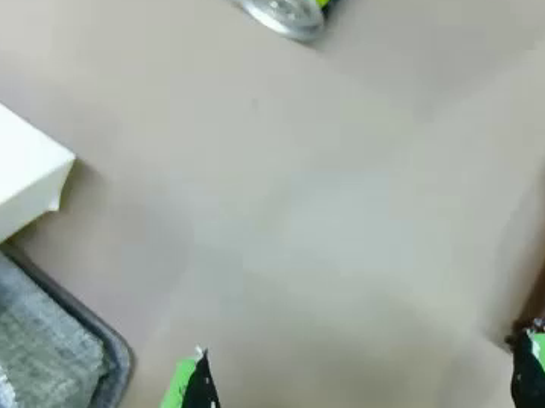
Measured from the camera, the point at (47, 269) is 0.250 m away.
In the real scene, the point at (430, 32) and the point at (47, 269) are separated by 0.223 m, point to point.
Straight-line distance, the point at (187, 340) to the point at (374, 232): 0.099 m.
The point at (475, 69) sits 0.265 m from the camera.
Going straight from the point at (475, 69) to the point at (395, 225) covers 0.093 m.
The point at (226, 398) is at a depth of 0.242 m.
